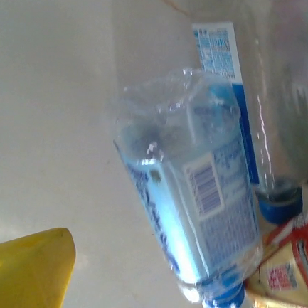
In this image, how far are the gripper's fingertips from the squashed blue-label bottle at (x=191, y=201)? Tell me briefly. The fingertips are 1.2 inches from the squashed blue-label bottle at (x=191, y=201).
